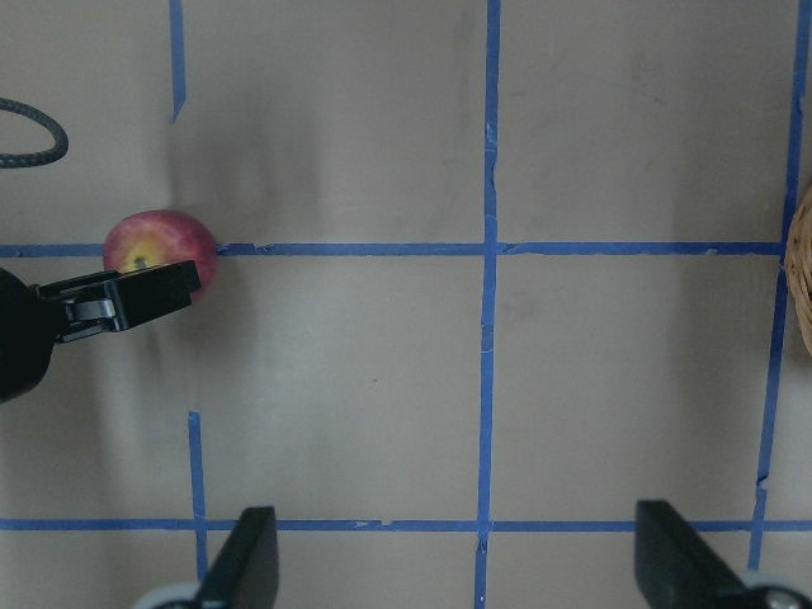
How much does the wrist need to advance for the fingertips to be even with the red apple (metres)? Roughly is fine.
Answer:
0.27 metres
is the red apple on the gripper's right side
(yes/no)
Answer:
No
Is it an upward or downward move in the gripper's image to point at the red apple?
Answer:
Up
